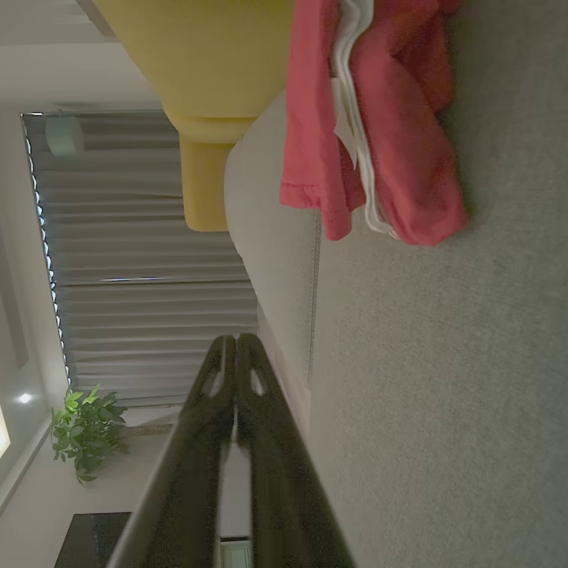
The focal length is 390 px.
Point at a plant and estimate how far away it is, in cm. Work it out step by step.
Pixel: (90, 423)
Endpoints: (53, 437), (119, 433)
Apparent size = √((119 − 53)² + (437 − 433)²) = 66 px
Real size ≈ 57.7 cm
Distance from the camera = focal length × real size / apparent size = 390 × 57.7 / 66 = 341.0 cm
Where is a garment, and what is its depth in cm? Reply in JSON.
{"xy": [401, 73], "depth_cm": 15.3}
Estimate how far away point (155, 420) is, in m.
4.103
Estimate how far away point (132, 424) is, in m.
3.954
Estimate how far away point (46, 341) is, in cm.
395.0
